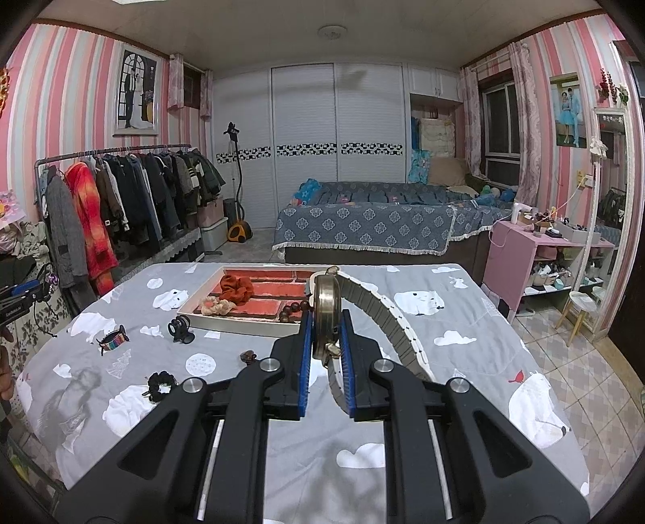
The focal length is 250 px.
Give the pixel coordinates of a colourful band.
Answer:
(115, 339)

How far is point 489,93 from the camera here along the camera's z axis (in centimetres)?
233.2

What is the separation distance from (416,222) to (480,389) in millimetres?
1507

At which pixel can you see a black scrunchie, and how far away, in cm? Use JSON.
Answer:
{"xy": [161, 385], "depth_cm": 29.9}

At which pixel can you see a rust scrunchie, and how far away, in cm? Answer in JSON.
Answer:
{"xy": [236, 287], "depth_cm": 55.9}

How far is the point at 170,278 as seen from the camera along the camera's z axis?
0.658 meters

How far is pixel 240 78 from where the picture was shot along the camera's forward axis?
9.598 ft

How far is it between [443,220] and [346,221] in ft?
2.310

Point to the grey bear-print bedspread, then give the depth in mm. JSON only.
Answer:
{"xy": [442, 306], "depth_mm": 478}

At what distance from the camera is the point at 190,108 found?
2698 mm

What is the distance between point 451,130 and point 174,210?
3.863 m

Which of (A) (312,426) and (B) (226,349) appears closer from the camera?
(A) (312,426)

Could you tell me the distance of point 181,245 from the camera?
7.464 feet

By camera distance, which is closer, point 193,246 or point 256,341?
point 256,341

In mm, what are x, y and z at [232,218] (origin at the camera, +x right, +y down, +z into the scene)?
(-1268, -545, 3361)

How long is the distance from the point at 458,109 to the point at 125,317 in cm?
436.9

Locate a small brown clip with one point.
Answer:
(248, 356)

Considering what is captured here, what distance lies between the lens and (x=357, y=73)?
112.83 inches

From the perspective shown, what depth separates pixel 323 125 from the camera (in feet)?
10.567

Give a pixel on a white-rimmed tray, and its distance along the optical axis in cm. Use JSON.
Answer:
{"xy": [242, 327], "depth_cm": 43.3}

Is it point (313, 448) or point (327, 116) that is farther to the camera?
point (327, 116)

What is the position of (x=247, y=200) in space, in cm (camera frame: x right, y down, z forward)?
(-115.2, -86.4, 366.2)

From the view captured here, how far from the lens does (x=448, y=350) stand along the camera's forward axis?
359 millimetres
